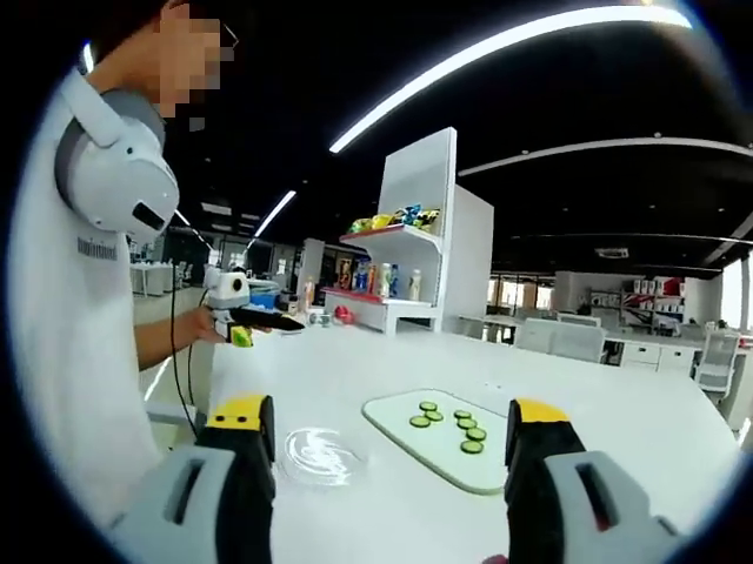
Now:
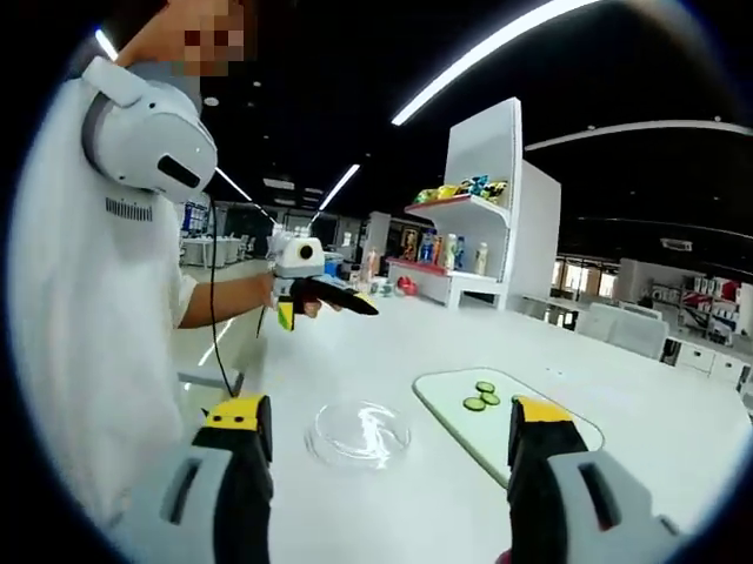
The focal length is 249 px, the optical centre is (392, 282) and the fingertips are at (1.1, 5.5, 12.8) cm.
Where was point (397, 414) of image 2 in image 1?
[349, 436]
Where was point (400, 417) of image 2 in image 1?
[355, 438]
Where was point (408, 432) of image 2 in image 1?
[366, 450]
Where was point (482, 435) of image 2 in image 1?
[433, 448]
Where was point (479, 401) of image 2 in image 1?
[424, 418]
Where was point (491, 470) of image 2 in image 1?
[453, 480]
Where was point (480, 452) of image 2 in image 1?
[437, 465]
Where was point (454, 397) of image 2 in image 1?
[401, 417]
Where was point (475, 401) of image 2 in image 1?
[420, 419]
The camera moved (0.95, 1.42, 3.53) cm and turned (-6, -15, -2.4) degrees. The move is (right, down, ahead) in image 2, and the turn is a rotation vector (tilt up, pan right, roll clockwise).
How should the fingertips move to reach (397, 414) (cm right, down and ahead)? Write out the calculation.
Same point in image 1: (349, 436)
Lens distortion: too large to triangulate
Depth by eye ≈ 28.4 cm
Right of the camera ≈ 0.6 cm
Down from the camera ≈ 16.8 cm
From the fingertips = (right, down, depth) - fingertips = (0.6, 16.8, 28.4) - (1.1, 5.5, 12.8) = (-0.5, 11.3, 15.6) cm
Between the fingers? no
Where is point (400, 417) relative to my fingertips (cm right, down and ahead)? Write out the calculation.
Same point in image 1: (355, 438)
Lens distortion: too large to triangulate
Depth by eye ≈ 27.6 cm
Right of the camera ≈ 1.1 cm
Down from the camera ≈ 16.8 cm
From the fingertips = (right, down, depth) - fingertips = (1.1, 16.8, 27.6) - (1.1, 5.5, 12.8) = (0.0, 11.3, 14.8) cm
Between the fingers? no
